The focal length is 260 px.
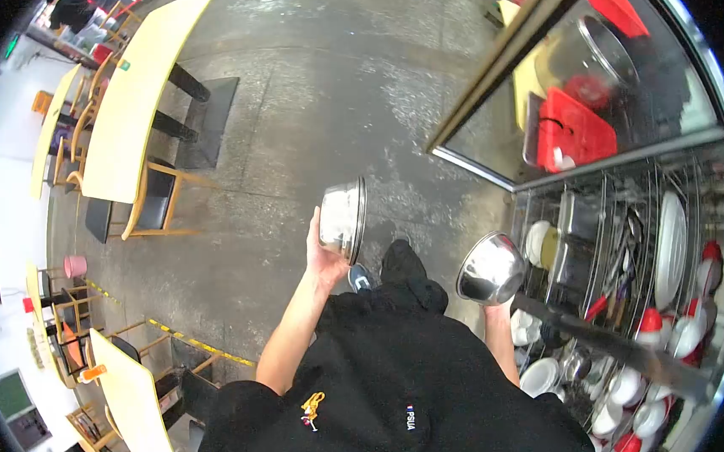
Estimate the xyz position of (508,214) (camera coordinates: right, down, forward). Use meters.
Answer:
(0.889, -0.075, 1.399)

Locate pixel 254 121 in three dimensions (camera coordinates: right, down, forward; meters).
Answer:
(-0.682, -0.678, 1.471)

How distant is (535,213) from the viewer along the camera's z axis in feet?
4.015

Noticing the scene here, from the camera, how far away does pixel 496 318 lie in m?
0.492

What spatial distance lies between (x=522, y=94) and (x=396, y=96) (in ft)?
2.487

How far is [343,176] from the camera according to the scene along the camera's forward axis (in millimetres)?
1423

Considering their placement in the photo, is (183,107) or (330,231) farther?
(183,107)

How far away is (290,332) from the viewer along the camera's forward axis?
0.416m

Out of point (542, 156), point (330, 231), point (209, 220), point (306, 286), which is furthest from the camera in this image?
point (209, 220)

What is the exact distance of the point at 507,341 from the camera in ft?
1.484

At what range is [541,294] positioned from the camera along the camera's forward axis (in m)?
1.186

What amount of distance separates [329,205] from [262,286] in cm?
125.2

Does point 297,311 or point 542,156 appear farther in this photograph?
point 542,156

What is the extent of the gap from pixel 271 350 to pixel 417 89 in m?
1.600

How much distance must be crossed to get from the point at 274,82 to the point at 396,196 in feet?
3.646

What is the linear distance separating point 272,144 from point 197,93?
78.9cm

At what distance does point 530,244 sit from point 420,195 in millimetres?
683

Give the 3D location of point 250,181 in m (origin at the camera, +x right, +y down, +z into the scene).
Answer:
(-0.673, -0.277, 1.455)

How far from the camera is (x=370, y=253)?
1426 millimetres

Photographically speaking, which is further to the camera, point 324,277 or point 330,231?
point 324,277

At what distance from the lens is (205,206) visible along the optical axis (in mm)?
1408

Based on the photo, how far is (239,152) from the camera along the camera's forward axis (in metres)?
1.478

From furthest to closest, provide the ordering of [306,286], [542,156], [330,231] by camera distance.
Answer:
[542,156]
[306,286]
[330,231]
